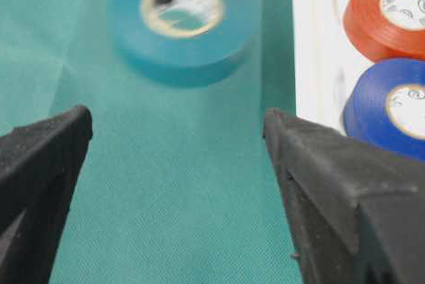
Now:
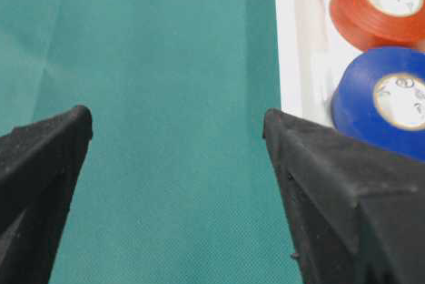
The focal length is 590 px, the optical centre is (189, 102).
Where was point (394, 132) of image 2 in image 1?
[408, 141]
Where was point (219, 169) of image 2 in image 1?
[232, 170]
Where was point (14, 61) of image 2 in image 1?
[33, 57]
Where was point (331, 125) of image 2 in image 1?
[340, 130]
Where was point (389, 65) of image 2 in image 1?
[401, 77]
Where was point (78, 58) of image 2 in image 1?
[96, 57]
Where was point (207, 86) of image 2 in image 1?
[222, 89]
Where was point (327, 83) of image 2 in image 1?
[340, 91]
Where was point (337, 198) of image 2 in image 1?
on the gripper
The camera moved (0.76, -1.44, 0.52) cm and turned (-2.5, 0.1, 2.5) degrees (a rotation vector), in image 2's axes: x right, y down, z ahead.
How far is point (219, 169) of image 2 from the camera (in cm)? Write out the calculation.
Same point in image 1: (232, 170)
Lens distortion: small
Without the rotation = (232, 170) rotated by (2.5, -0.1, -2.5) degrees = (233, 142)
Parallax in y = 142 - 169 = -27 px
Pixels from centre = 142 - 102 = 40 px
Depth = (focal length * move down - pixels from centre * move ahead) / parallax = (590 * (-1.44) - 40 * 0.52) / (-27) = (-849.6 - 20.8) / (-27) = -870.4 / (-27) = 32.2 cm
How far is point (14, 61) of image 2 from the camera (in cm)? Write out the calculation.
Same point in image 1: (33, 57)
Lens distortion: small
Without the rotation = (33, 57) rotated by (2.5, -0.1, -2.5) degrees = (29, 38)
Parallax in y = 38 - 61 = -23 px
Pixels from centre = 38 - 102 = -64 px
Depth = (focal length * move down - pixels from centre * move ahead) / parallax = (590 * (-1.44) - (-64) * 0.52) / (-23) = (-849.6 - (-33.28)) / (-23) = -816.32 / (-23) = 35.5 cm
